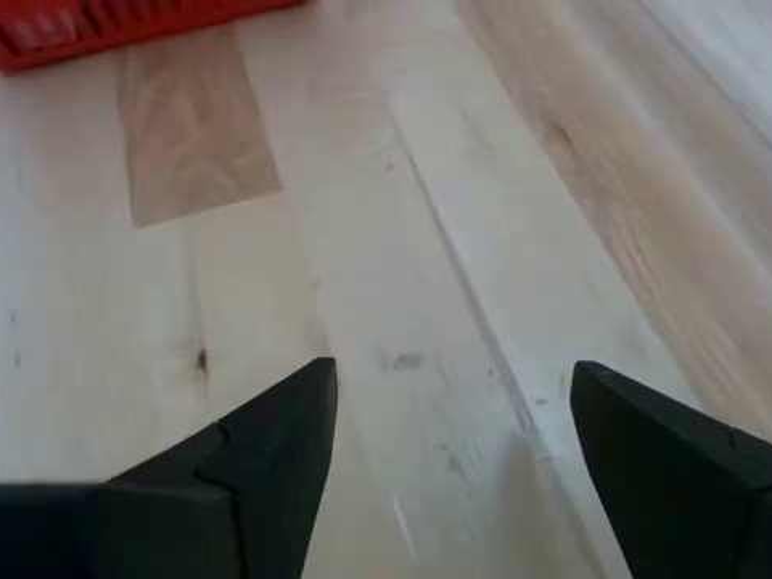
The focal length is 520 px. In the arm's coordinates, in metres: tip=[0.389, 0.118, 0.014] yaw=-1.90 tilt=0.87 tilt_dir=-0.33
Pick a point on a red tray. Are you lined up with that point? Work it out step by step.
Red tray: pixel (18, 34)
Spot straight below the gripper: (449, 419)
Error right in the image ≈ -0.142 m
Error up in the image ≈ 0.124 m
Image right, in the arm's axes = (cos(yaw), sin(yaw)) = (cos(-1.90), sin(-1.90)) = (-0.323, -0.946)
Image up, in the arm's axes = (-sin(yaw), cos(yaw)) = (0.946, -0.323)
Move = error right × image right + error up × image up = -0.142 × (-0.323, -0.946) + 0.124 × (0.946, -0.323) = (0.163, 0.094) m
Goal = tip + move = (0.389, 0.118) + (0.163, 0.094) = (0.552, 0.212) m
Length of the move = √(0.163² + 0.094²) = 0.188 m
Lined up (within 0.02 m)? 0.188 ≥ 0.02, so no
